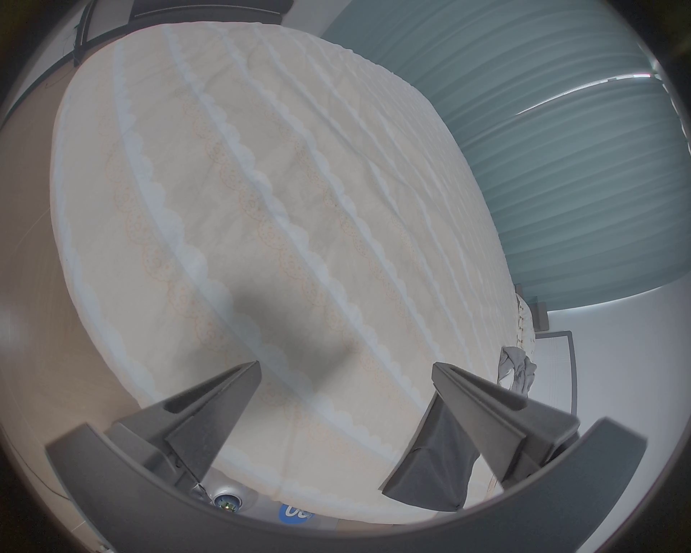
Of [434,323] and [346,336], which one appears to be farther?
[434,323]

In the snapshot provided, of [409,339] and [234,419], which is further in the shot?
[409,339]

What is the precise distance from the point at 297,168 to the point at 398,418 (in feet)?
0.95

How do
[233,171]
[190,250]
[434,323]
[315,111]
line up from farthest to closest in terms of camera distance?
[434,323] → [315,111] → [233,171] → [190,250]

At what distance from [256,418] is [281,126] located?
0.26 meters

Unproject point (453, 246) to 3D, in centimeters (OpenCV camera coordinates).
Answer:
(23.1, -6.4, 35.9)

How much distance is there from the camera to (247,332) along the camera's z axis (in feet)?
0.38

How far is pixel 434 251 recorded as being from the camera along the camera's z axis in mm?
297

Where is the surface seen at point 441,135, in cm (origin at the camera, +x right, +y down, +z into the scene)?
(43.1, -62.6, 64.8)

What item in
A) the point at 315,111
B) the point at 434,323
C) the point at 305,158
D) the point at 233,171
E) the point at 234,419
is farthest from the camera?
the point at 434,323

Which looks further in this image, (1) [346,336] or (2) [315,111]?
(2) [315,111]

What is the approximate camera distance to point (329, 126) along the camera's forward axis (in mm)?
203

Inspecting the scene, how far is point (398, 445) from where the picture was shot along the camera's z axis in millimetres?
171

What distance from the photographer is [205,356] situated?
0.311ft

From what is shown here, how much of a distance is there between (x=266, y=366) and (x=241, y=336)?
0.03 meters

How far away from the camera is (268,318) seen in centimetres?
12.6

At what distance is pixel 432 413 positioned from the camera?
20.3cm

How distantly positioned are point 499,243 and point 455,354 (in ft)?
3.65

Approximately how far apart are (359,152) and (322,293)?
0.20 meters

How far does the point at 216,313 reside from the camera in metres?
0.10

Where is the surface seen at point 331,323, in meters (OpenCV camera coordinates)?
(-0.011, 0.040, 0.156)

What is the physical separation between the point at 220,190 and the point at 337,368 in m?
0.17

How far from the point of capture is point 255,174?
135mm
